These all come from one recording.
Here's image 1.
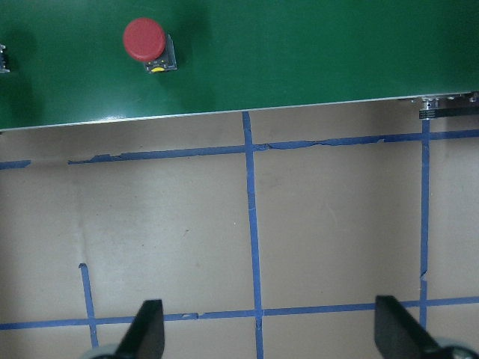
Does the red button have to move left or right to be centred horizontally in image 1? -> right
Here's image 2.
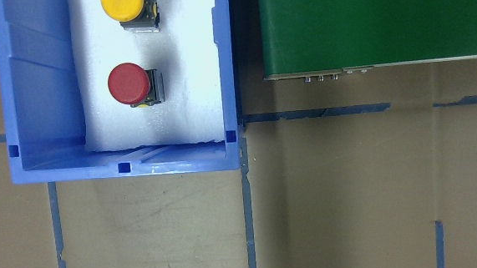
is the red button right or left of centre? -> left
